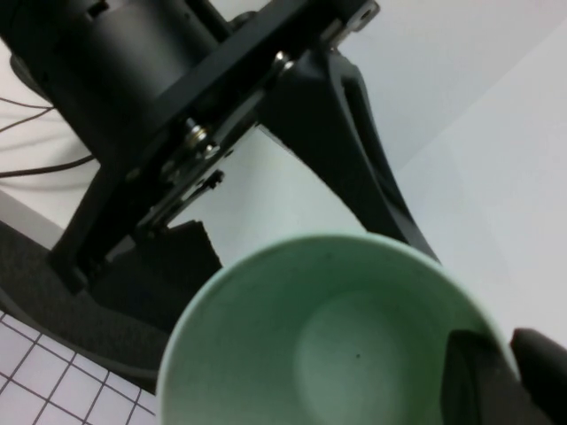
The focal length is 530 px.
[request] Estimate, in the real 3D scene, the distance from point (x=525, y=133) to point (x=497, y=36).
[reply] approximately 5.8 in
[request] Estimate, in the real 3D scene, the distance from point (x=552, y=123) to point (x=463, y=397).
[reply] approximately 31.8 in
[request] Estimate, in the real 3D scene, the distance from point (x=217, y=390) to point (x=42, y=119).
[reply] approximately 20.0 in
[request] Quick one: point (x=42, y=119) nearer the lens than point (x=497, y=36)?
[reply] yes
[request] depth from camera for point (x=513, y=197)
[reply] approximately 32.1 in
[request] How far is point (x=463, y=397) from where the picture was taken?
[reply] approximately 3.8 in
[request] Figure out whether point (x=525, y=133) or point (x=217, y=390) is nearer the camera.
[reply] point (x=217, y=390)
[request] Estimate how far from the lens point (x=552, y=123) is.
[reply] approximately 31.2 in
